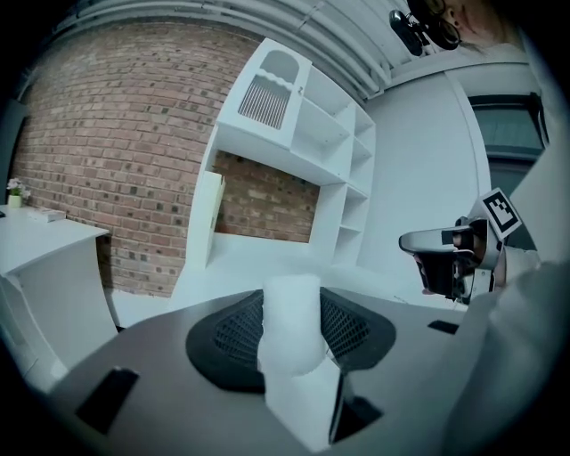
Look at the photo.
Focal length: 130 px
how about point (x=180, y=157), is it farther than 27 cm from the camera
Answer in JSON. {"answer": true}
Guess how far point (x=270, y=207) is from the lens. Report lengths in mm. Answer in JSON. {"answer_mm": 830}
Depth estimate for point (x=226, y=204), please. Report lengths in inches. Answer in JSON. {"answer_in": 27.5}
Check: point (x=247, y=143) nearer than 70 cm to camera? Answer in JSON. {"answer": true}
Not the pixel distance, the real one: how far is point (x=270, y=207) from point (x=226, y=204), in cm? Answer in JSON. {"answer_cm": 26.3}
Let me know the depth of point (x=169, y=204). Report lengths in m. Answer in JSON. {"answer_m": 0.558}
